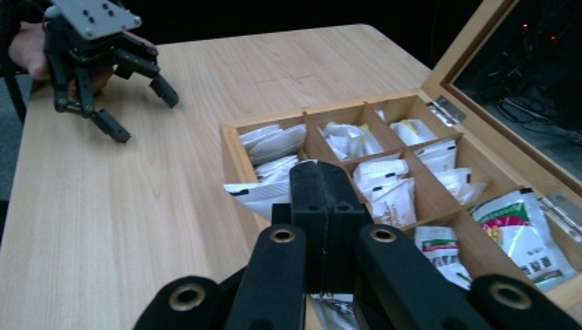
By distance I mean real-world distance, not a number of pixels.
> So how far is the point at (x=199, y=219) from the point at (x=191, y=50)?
33.3 cm
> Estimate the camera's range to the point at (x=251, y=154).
The camera is 27.1 cm from the point at (x=251, y=154).
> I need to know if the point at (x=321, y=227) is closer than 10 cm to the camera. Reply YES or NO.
YES.
